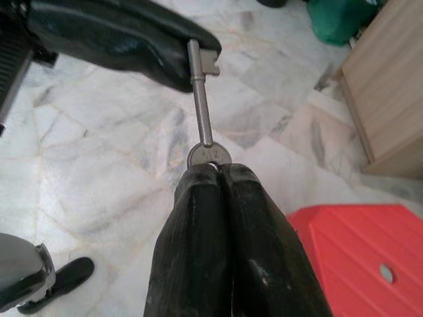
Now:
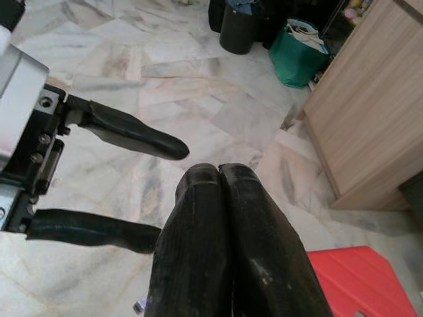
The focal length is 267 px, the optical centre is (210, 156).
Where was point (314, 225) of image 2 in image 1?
[342, 189]
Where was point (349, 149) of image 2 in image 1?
[390, 110]
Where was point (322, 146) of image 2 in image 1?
[359, 108]
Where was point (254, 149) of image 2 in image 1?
[284, 109]
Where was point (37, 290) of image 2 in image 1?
[73, 228]
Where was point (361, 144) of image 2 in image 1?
[405, 105]
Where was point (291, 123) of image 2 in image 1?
[326, 84]
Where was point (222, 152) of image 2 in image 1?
[250, 111]
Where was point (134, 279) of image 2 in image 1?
[160, 226]
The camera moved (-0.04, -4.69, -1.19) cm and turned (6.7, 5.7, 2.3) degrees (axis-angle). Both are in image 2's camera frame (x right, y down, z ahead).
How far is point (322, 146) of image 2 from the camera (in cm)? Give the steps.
In image 1: (359, 108)
Lens distortion: small
Without the rotation = (359, 108) rotated by (-6.7, -5.7, -2.3) degrees = (323, 136)
Disparity in y = 136 − 146 = -10 px
Pixels from centre = 136 − 156 = -20 px
Depth = (focal length × move down − pixels from centre × move ahead) / disparity = (267 × (-4.69) − (-20) × (-1.19)) / (-10) = (-1252.23 − 23.8) / (-10) = -1276.03 / (-10) = 127.6 cm
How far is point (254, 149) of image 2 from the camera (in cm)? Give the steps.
In image 1: (284, 109)
Lens distortion: small
Without the rotation = (284, 109) rotated by (-6.7, -5.7, -2.3) degrees = (254, 139)
Disparity in y = 139 − 149 = -10 px
Pixels from centre = 139 − 156 = -17 px
Depth = (focal length × move down − pixels from centre × move ahead) / disparity = (267 × (-4.69) − (-17) × (-1.19)) / (-10) = (-1252.23 − 20.23) / (-10) = -1272.46 / (-10) = 127.2 cm
